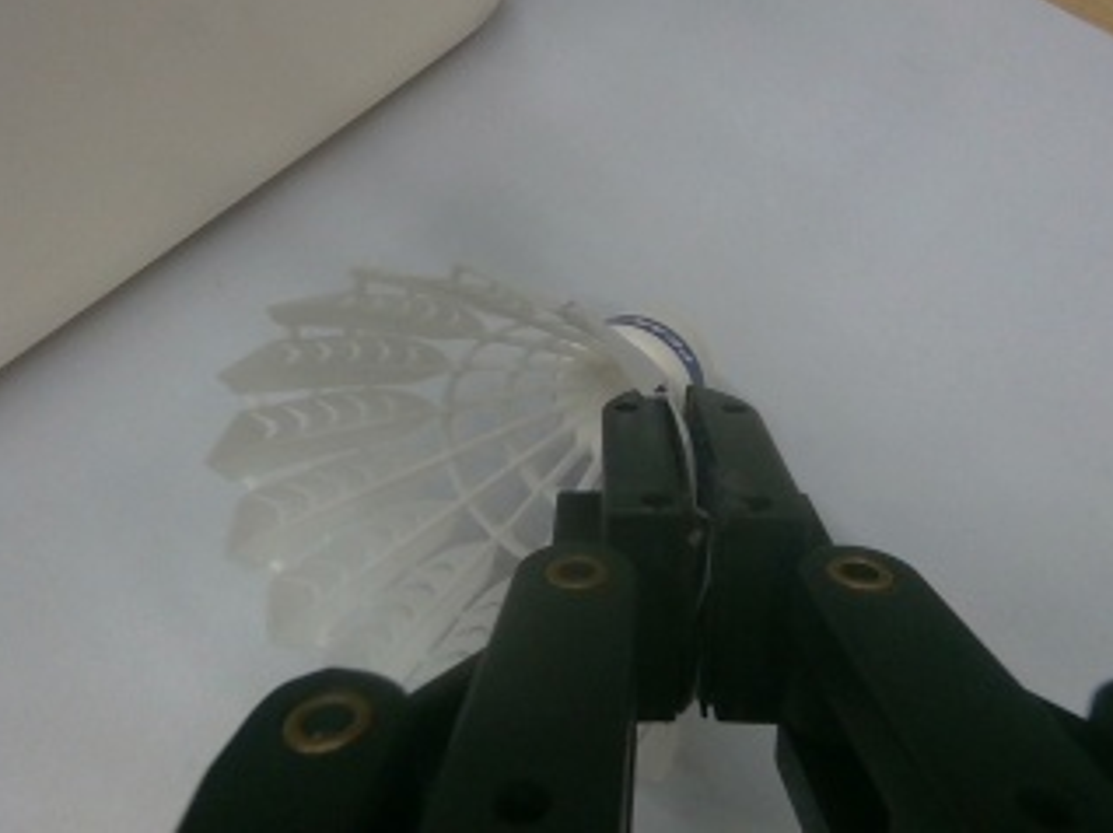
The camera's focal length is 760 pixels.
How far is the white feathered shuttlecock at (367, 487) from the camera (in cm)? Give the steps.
Real size: about 8.0 cm
Edges: (269, 608), (524, 296)
Size in the image = sqrt((524 - 269)^2 + (608 - 296)^2) = 403 px
Distance from the camera = focal length * real size / size in the image = 760 * 8.0 / 403 = 15.1 cm
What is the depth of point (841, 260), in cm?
18.0
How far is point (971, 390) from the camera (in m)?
0.17
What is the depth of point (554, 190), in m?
0.18
